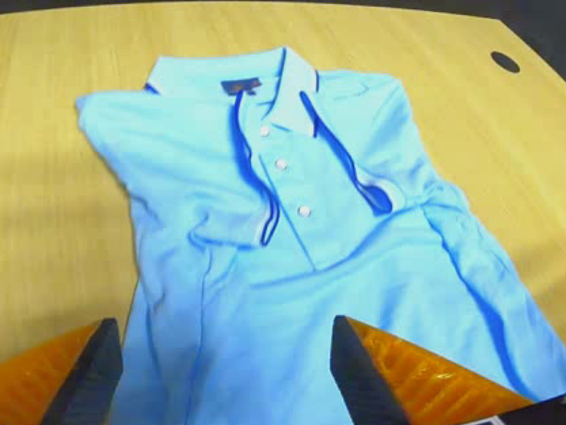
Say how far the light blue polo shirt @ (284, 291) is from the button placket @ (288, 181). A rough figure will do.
About 105 mm.
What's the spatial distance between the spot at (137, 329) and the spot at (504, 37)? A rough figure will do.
About 776 mm.
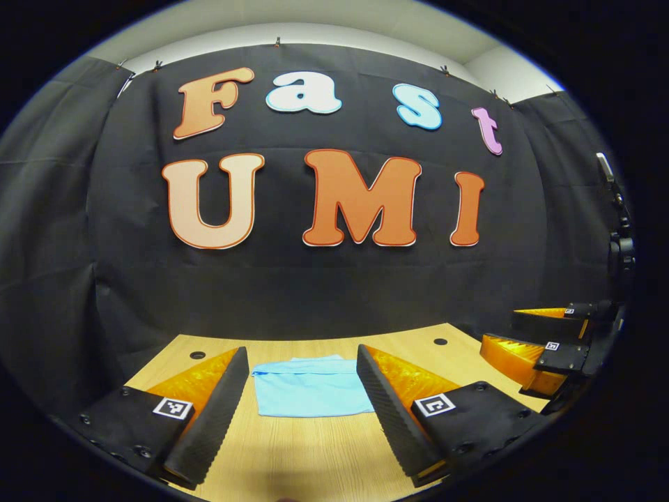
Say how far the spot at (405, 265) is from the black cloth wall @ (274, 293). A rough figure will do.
About 459 mm.
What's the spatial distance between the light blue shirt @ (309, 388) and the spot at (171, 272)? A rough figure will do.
About 598 mm.
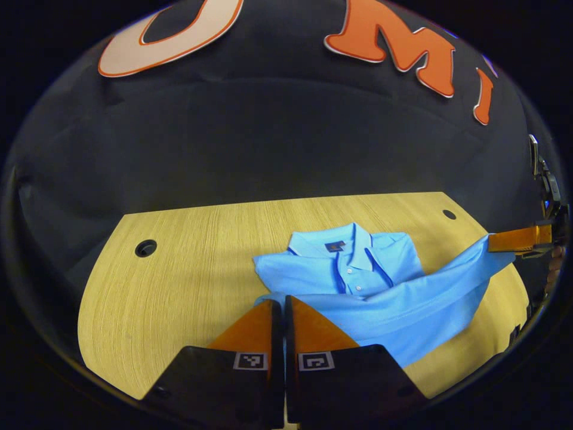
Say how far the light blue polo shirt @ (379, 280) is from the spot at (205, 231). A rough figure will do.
About 362 mm.
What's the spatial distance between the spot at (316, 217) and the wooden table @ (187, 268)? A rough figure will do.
About 301 mm.
